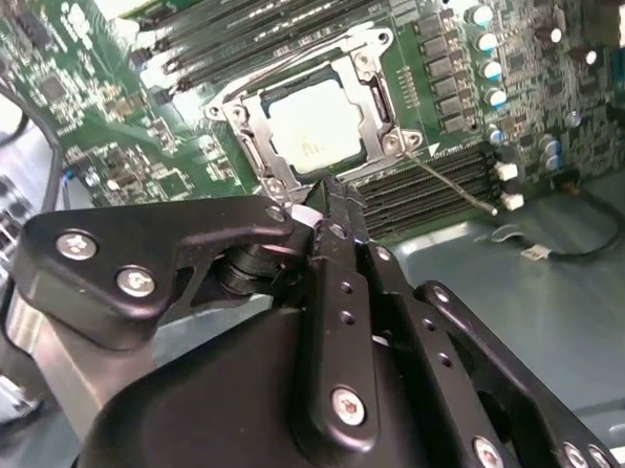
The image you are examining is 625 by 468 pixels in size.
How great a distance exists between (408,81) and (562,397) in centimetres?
15.7

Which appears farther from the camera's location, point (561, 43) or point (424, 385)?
point (561, 43)

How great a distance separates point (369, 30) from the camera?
0.650 feet

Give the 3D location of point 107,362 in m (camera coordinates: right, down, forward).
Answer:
(-0.033, 0.021, 0.066)

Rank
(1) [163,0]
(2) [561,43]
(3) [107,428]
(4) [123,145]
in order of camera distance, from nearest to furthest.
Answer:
1. (3) [107,428]
2. (1) [163,0]
3. (2) [561,43]
4. (4) [123,145]

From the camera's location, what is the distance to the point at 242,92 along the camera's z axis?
21.2cm

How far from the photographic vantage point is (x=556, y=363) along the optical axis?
0.560 ft

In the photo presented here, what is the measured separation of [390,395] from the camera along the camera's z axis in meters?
0.078

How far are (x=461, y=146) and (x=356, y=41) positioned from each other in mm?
82

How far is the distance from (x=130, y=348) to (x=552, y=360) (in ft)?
0.555

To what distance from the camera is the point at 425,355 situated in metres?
0.082

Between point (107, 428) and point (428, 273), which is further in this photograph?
point (428, 273)

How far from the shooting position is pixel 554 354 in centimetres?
17.4

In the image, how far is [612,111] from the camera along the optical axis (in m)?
0.215

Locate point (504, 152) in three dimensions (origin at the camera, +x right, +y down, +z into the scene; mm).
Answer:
(99, -42, 215)

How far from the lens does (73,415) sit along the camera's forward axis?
0.064 metres

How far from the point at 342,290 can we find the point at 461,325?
3.8 cm

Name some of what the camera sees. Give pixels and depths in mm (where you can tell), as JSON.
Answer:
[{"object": "thin wire lever", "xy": [461, 191]}, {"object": "cpu cover", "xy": [375, 88], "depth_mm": 209}]
